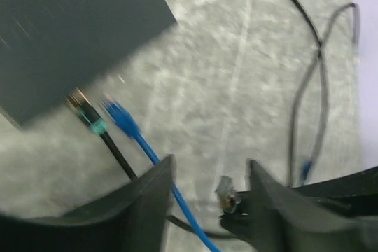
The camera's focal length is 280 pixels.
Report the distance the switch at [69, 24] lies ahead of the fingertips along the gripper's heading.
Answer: 10.0 centimeters
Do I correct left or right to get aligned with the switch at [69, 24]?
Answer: left
